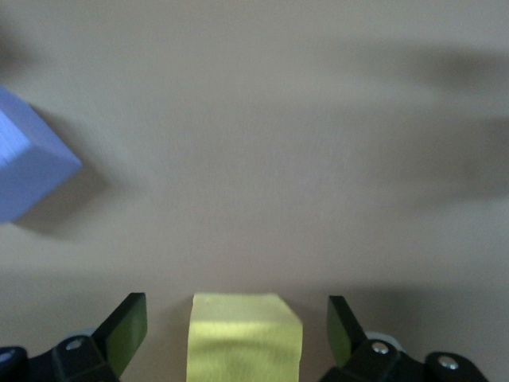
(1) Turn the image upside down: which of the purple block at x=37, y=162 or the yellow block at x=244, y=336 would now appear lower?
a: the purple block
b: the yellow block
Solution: a: the purple block
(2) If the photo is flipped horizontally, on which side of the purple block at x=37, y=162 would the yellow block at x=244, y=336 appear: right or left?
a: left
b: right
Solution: a: left
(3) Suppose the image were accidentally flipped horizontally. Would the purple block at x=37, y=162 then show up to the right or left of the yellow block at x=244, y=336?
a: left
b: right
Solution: b: right
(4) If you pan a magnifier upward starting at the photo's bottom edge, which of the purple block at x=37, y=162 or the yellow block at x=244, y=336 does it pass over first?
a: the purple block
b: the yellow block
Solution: b: the yellow block
